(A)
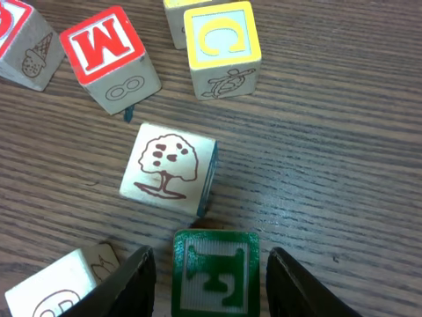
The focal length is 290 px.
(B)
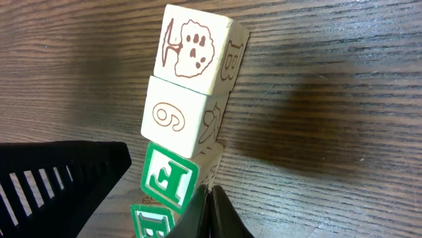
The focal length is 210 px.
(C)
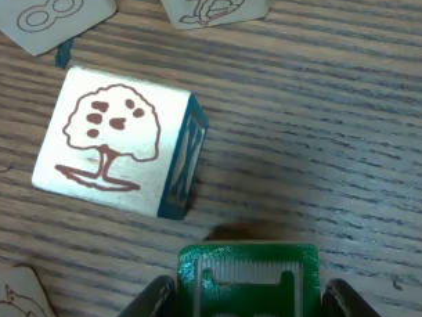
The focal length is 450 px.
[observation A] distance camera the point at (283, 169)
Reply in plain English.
Approximately 0.134 meters.
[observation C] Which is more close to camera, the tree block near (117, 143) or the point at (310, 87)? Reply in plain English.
The tree block near (117, 143), by the look of it.
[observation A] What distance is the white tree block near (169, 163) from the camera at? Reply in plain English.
I'd say 0.106 meters.
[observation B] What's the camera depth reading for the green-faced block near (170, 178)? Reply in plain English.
Its depth is about 0.102 meters.
